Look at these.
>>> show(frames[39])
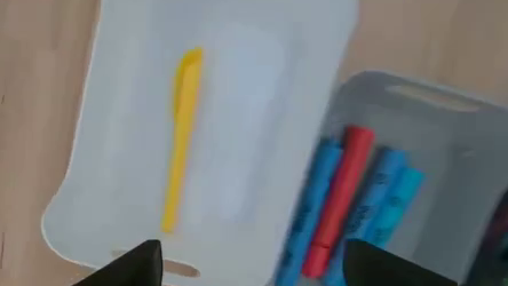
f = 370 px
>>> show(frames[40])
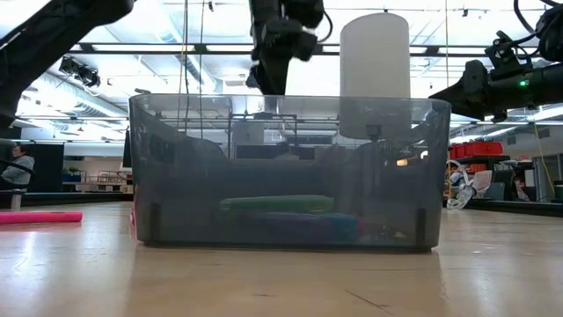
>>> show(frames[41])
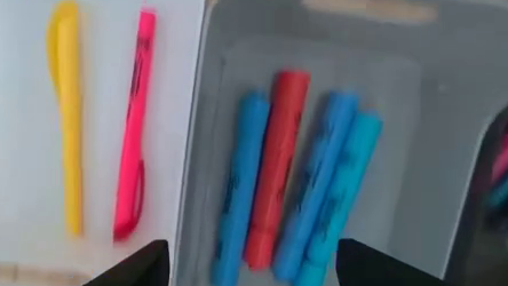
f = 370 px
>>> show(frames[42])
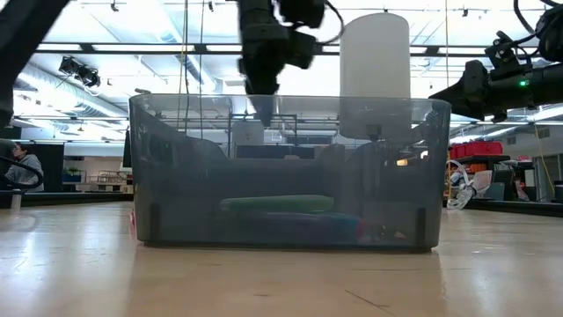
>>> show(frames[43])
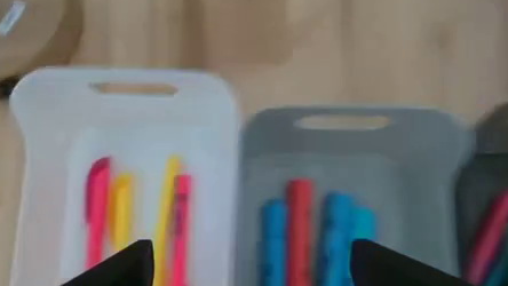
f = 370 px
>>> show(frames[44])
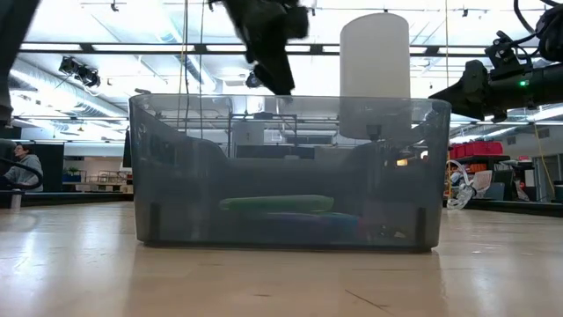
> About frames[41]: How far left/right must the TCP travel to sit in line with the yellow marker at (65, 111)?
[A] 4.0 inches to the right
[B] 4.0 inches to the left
[B]
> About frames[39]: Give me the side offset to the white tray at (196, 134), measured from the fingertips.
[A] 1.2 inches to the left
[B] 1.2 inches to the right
[A]
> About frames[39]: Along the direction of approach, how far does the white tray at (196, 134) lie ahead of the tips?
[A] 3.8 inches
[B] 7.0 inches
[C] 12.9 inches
[B]
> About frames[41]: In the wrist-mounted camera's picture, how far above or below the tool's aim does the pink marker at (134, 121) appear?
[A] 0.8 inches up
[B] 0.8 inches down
[A]
